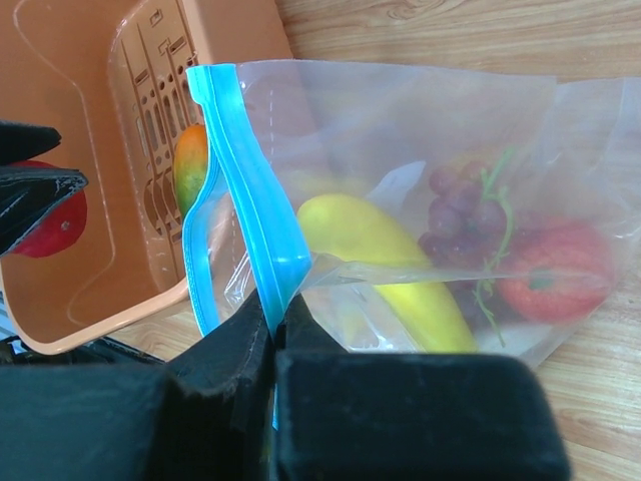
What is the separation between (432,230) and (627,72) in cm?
15.4

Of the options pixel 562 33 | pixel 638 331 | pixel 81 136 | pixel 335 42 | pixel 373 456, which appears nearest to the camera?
pixel 373 456

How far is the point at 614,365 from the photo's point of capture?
0.278 m

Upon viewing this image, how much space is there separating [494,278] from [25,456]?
0.949ft

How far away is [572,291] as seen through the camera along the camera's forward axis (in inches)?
11.04

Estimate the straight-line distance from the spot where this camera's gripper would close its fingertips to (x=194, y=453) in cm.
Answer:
9.9

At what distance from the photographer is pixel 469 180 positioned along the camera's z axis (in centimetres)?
30.1

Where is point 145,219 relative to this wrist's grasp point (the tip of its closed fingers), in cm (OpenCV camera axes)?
(-18.5, -4.1, 33.0)

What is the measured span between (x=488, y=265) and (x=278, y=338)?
22.0 centimetres

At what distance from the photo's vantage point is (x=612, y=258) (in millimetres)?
278

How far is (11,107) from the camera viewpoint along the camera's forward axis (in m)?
0.406

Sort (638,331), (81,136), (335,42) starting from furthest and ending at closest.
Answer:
(81,136) → (335,42) → (638,331)

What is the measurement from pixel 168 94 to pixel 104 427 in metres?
0.487

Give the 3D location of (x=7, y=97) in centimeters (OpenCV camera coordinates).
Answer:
(-31.1, -14.2, 40.6)

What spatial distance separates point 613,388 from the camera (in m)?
0.278

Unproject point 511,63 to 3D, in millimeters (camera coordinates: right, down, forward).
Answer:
(135, -125, 309)

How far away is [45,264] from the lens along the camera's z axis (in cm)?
38.0

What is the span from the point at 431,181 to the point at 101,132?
38.1 cm

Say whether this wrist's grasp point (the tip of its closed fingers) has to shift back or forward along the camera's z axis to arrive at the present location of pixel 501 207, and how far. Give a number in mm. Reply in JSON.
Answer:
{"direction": "forward", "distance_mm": 148}

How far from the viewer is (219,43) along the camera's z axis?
0.879ft

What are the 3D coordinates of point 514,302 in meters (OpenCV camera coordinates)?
(0.125, 0.040, 0.285)

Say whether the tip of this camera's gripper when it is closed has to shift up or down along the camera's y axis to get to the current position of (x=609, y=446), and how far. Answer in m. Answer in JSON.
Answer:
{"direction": "down", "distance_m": 0.112}

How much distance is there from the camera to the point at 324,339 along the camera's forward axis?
94 millimetres

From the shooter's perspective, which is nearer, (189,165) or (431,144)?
(431,144)

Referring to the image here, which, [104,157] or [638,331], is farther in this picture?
[104,157]

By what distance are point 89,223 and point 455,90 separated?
1.212ft
